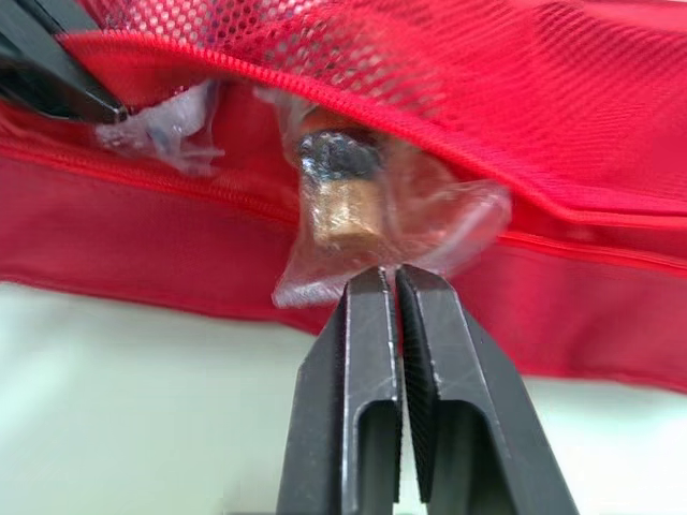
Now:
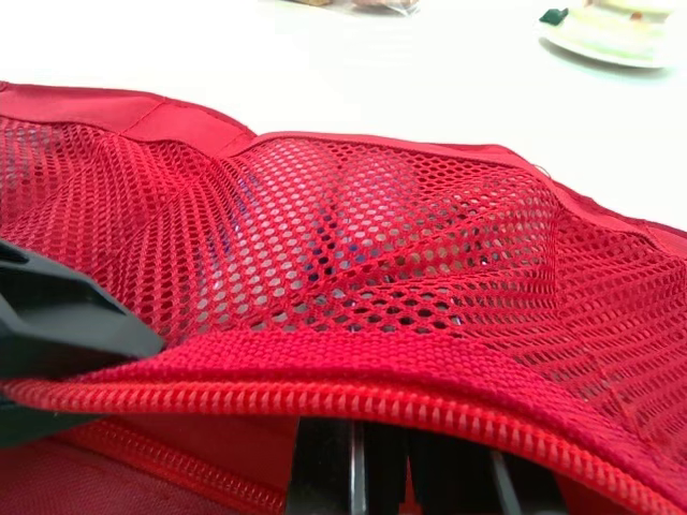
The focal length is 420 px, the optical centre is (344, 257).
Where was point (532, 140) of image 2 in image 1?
out of view
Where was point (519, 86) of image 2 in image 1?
out of view
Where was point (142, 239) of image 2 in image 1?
out of view
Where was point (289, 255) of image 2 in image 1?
out of view
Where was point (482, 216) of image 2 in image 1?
out of view
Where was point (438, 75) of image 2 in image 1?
out of view
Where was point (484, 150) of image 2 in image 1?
out of view
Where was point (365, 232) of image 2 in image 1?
out of view
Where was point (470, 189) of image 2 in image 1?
out of view
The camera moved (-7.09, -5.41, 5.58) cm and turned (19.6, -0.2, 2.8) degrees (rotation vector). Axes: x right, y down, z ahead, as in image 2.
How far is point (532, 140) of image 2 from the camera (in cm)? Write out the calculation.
Match in image 1: out of view, so can't triangulate
Estimated depth ≈ 22.3 cm
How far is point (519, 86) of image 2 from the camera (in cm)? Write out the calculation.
Match in image 1: out of view, so can't triangulate
Estimated depth ≈ 27.9 cm
